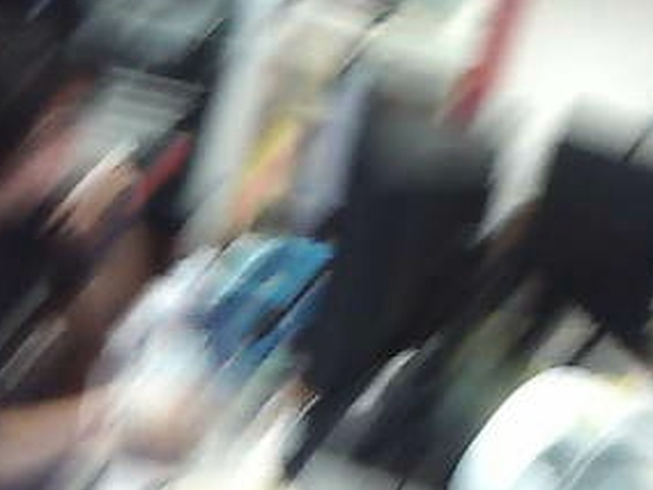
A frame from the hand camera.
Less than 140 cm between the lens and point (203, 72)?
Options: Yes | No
No
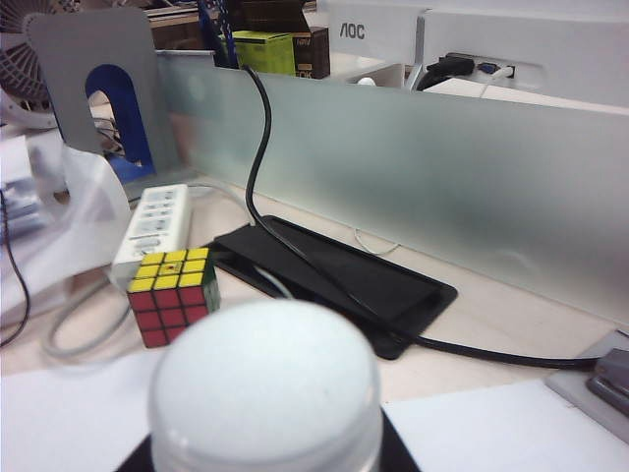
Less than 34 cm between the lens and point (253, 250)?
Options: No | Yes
No
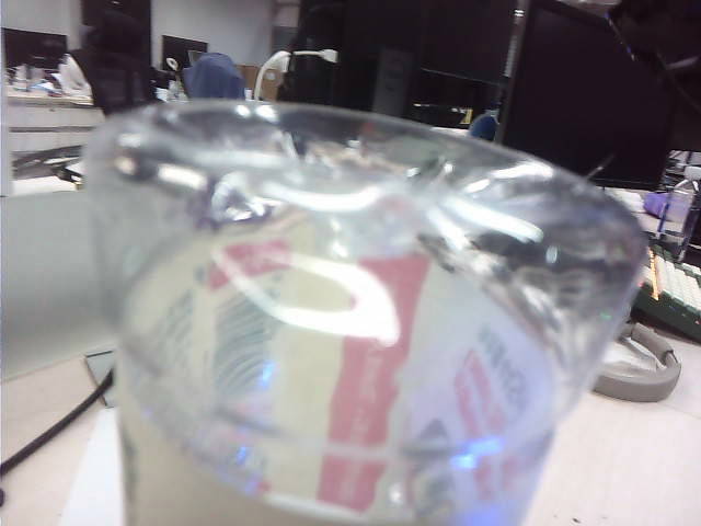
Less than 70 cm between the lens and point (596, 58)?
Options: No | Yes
No
